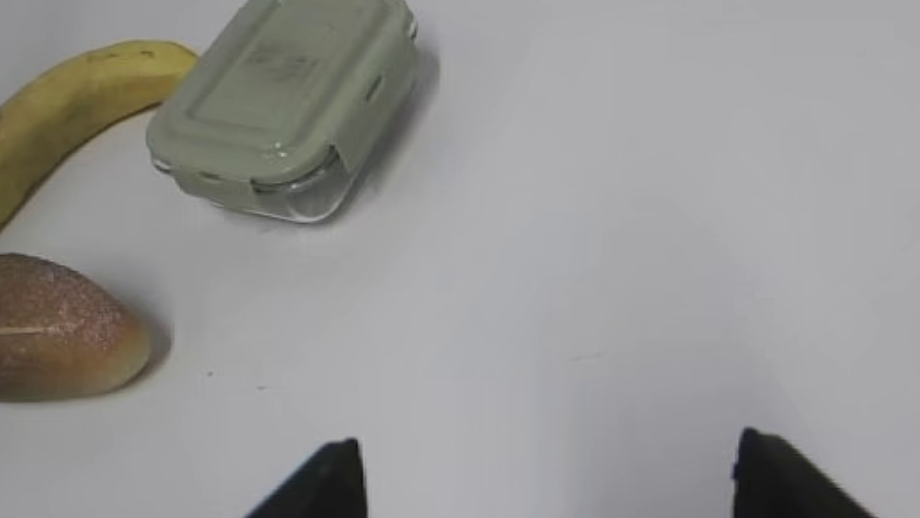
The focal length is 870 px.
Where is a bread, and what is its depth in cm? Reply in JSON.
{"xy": [52, 331], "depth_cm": 38.0}
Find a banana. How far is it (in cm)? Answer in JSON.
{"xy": [63, 113], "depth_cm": 50.2}
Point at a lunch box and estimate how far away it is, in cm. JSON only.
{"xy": [289, 93], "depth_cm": 42.9}
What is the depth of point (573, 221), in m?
0.44
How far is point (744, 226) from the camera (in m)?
0.42
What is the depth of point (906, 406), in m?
0.36
